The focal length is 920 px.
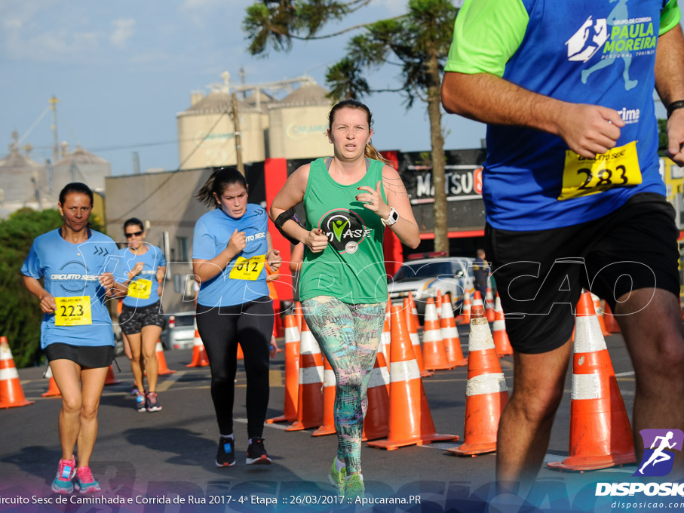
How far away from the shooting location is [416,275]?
24959 mm

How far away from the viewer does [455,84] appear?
291 centimetres

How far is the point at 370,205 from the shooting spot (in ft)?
15.2

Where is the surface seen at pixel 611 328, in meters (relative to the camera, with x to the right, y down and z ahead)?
(4.61, 1.23, 15.70)

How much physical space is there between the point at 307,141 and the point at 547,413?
65.6 meters

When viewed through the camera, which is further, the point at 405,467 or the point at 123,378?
the point at 123,378

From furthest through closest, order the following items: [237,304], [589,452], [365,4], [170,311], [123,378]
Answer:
[170,311], [365,4], [123,378], [237,304], [589,452]

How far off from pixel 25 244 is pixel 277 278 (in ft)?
148

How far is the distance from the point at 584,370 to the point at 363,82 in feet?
74.8

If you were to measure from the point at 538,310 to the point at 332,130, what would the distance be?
2.23 meters

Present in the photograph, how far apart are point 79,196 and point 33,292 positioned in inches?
27.1

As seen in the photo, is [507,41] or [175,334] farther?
[175,334]

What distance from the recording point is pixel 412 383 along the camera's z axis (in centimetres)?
669

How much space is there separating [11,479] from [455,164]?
34.0 metres

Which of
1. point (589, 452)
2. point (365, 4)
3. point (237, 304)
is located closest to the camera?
point (589, 452)

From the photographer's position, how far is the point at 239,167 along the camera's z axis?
33.0m

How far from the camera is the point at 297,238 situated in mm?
4984

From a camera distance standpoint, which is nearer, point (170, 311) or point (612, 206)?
point (612, 206)

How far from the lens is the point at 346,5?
25063 mm

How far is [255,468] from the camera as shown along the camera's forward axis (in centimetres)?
622

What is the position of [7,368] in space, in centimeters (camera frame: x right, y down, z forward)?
(-445, 149, 1229)

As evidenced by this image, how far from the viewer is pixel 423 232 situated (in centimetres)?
3899

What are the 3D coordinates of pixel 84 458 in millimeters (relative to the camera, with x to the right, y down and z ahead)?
(-1602, 1257, 5753)
